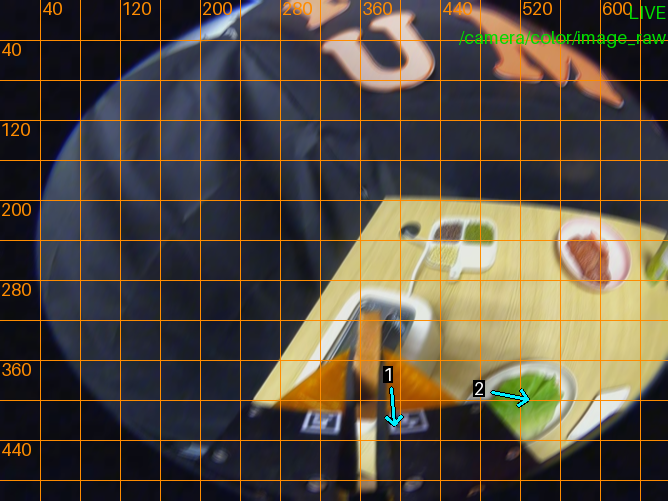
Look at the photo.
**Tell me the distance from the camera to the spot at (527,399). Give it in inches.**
6.2

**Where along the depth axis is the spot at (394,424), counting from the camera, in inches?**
2.1

